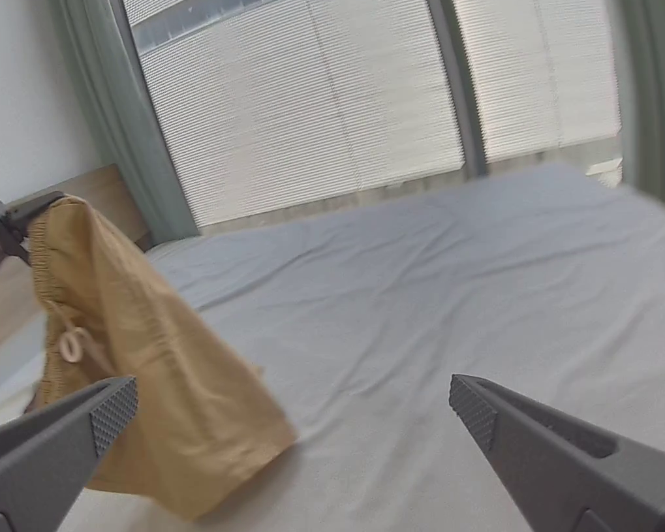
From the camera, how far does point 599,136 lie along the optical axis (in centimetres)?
121.8

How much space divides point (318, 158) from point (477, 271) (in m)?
0.951

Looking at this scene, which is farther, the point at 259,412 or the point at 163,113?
the point at 163,113

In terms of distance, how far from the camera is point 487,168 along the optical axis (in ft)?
4.344

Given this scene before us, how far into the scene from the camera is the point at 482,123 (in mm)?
1256

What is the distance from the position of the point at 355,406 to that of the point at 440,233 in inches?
23.85

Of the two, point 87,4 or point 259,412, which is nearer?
point 259,412

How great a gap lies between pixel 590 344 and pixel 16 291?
58.78 inches

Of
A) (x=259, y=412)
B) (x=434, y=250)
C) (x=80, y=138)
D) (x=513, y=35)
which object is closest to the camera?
(x=259, y=412)

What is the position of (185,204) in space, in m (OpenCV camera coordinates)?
(-0.714, -0.285, 1.524)

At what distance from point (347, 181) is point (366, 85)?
431 millimetres

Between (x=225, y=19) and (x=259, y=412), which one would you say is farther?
(x=225, y=19)

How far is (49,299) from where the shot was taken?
1.101 ft

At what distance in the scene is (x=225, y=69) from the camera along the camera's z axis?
1.312m

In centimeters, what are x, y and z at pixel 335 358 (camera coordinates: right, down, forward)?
(0.6, 17.5, 64.5)

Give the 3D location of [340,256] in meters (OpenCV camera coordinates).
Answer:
(0.024, -0.026, 1.012)

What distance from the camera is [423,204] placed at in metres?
1.208

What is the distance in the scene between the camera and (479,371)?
0.522 meters

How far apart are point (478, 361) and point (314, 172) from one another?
1.164 meters

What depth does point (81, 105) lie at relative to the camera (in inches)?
49.41

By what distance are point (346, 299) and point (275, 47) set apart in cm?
115.1

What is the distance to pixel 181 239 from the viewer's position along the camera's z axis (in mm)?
1587

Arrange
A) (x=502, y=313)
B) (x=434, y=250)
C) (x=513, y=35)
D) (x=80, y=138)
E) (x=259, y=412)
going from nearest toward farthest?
(x=259, y=412) → (x=502, y=313) → (x=434, y=250) → (x=513, y=35) → (x=80, y=138)
